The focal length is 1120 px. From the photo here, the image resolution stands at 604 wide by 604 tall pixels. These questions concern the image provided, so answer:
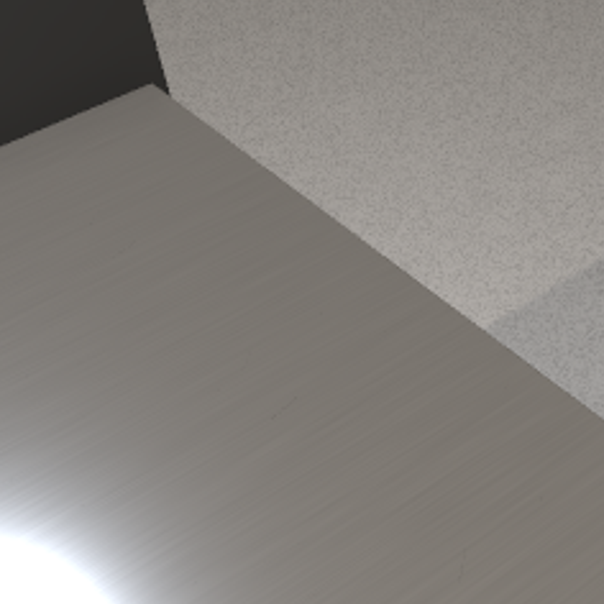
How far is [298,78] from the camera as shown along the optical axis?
2.369 m

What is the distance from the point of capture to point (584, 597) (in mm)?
462

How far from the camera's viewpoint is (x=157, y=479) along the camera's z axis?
0.560 m

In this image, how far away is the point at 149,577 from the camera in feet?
1.685
